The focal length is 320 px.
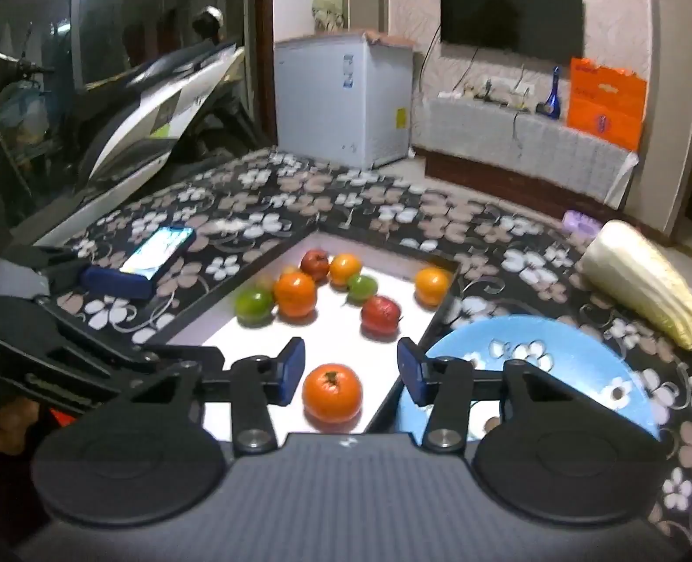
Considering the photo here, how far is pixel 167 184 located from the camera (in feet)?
3.46

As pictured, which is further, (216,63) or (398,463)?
(216,63)

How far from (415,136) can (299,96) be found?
2.880 feet

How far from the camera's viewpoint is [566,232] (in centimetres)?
44.1

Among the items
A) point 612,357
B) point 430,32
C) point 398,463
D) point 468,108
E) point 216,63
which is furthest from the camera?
point 430,32

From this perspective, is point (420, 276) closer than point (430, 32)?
Yes

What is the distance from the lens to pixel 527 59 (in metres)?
1.40

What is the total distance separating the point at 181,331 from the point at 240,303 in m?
0.06

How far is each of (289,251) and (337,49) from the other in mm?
1778

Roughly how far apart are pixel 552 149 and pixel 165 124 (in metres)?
1.73

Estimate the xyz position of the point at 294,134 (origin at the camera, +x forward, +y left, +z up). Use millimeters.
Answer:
(2129, 367, 1036)

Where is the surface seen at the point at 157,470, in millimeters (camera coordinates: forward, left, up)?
(42, 32, -33)

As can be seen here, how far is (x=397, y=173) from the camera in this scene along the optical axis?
1.97 m

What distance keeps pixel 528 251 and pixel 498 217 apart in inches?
4.02

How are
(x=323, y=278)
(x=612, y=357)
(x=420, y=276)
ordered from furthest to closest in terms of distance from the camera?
1. (x=323, y=278)
2. (x=420, y=276)
3. (x=612, y=357)

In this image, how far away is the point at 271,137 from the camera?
2.23 m

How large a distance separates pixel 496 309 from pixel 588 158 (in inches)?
58.87

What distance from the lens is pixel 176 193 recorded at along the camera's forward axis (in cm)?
57.6

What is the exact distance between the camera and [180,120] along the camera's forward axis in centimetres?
97.5

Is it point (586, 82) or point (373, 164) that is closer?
point (586, 82)

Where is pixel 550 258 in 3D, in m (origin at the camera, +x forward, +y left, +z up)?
(0.382, -0.280, 0.029)

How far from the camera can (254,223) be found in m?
0.46

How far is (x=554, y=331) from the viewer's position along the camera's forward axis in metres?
0.24
